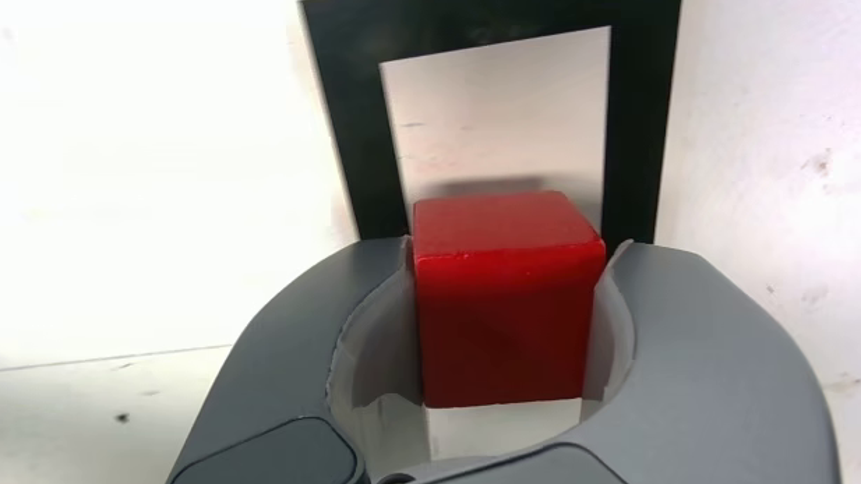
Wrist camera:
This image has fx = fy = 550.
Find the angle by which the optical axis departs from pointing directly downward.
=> 31°
